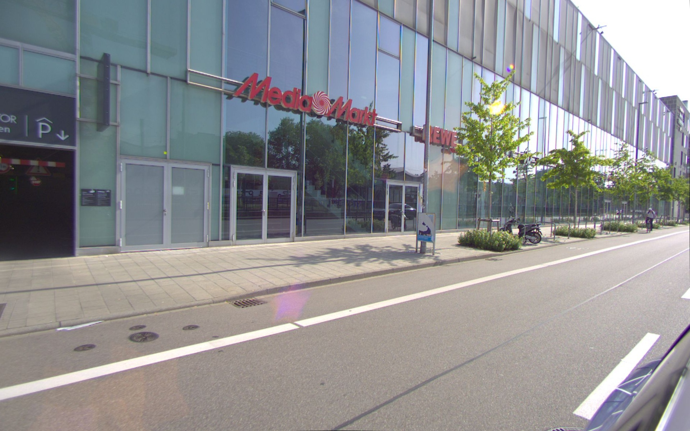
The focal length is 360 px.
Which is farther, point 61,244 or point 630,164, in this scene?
point 630,164

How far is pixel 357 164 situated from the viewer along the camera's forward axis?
796 inches

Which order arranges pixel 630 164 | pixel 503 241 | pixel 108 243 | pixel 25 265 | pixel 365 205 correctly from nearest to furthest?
pixel 25 265 < pixel 108 243 < pixel 503 241 < pixel 365 205 < pixel 630 164

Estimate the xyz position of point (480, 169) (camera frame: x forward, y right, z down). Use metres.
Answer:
(15.16, 5.94, -1.72)

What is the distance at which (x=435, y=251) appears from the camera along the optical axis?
11.2 metres

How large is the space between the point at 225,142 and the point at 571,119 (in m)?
29.6

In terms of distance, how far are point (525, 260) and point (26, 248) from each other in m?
14.2

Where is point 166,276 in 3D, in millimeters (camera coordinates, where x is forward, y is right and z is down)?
(7097, -3449, 1242)

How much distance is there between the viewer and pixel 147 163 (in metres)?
9.51

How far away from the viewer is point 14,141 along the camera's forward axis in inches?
307

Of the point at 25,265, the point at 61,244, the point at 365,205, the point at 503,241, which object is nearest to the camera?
the point at 25,265

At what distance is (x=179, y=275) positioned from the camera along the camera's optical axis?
726 centimetres

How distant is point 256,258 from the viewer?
361 inches

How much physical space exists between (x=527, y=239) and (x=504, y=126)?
18.5 feet

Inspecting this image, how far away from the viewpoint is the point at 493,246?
13461 mm

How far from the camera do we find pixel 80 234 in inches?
341

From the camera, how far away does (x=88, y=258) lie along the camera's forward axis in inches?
332

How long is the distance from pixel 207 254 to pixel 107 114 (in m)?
4.19

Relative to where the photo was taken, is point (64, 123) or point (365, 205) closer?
point (64, 123)

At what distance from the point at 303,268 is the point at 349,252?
274 centimetres

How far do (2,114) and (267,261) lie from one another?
6.43m

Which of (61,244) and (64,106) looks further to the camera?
(61,244)

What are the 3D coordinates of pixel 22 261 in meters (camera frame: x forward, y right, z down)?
(7.84, -6.98, 1.06)
